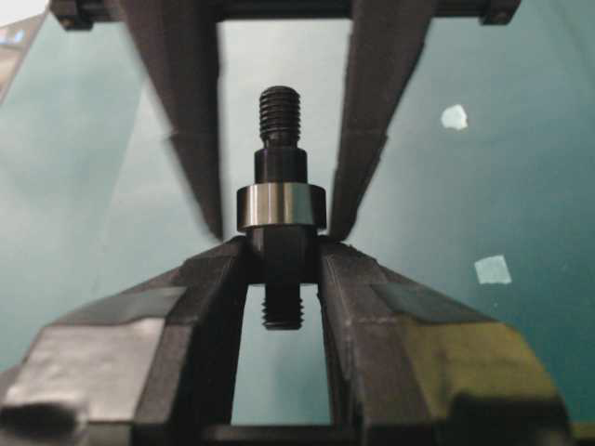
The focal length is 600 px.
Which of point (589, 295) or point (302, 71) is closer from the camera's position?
point (589, 295)

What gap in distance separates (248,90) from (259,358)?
0.161 metres

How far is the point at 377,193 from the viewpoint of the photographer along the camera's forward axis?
0.259 m

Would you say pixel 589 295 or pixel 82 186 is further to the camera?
pixel 82 186

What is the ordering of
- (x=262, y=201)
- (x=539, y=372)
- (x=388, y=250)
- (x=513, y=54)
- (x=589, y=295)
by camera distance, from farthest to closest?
1. (x=513, y=54)
2. (x=388, y=250)
3. (x=589, y=295)
4. (x=262, y=201)
5. (x=539, y=372)

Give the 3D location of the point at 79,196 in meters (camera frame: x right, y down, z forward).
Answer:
(-0.112, -0.018, 0.317)

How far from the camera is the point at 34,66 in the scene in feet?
1.378

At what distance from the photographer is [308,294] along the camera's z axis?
23.8 cm

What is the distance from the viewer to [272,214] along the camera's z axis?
6.17 inches

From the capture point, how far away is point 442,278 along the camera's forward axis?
0.224 meters

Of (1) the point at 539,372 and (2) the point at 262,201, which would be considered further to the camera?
(2) the point at 262,201

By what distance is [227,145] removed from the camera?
30.7 centimetres

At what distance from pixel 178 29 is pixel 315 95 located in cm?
19.1

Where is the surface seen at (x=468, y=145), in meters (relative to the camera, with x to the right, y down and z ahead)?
(0.075, -0.037, 0.260)

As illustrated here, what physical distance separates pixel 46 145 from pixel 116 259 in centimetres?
11.8

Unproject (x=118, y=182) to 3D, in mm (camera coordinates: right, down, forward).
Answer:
(-91, -26, 314)

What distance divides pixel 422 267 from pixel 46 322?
0.547ft

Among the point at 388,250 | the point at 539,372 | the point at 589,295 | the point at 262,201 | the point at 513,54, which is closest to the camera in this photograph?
the point at 539,372

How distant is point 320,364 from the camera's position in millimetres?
218

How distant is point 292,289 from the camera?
0.521ft

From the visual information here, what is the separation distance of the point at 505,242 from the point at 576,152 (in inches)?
2.02

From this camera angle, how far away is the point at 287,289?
158mm
